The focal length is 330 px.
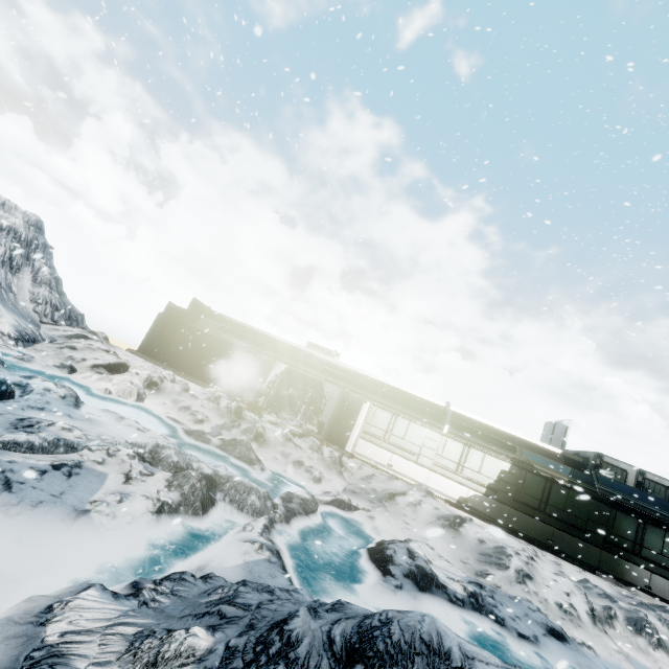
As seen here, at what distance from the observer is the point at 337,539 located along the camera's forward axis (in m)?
8.45

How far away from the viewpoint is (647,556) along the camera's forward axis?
13477mm

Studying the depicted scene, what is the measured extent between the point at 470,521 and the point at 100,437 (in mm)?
11899

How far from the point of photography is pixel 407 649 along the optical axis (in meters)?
2.29

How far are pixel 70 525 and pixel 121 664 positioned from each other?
260 cm

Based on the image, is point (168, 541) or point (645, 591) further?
point (645, 591)

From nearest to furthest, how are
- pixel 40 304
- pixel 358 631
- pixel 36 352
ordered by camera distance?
1. pixel 358 631
2. pixel 36 352
3. pixel 40 304

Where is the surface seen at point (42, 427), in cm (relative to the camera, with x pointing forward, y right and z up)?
(597, -522, -165)

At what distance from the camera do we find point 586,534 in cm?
1402

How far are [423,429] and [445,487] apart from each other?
2.71 m

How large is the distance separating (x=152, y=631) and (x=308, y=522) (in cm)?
600

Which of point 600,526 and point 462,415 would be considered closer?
point 600,526

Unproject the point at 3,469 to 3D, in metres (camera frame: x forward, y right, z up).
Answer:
(4.46, -4.42, -1.81)

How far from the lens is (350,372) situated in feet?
66.8

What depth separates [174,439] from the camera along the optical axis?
1005cm

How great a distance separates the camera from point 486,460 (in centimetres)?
1546

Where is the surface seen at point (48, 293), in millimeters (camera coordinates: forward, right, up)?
(17234, -14730, 2127)

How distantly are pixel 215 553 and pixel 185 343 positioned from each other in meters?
16.7

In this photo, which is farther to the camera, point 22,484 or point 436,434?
point 436,434

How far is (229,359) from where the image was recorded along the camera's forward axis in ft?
63.0

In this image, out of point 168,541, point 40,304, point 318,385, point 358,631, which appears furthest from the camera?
point 318,385

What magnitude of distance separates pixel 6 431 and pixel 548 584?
1345 centimetres

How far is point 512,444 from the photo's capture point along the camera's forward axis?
16.5m
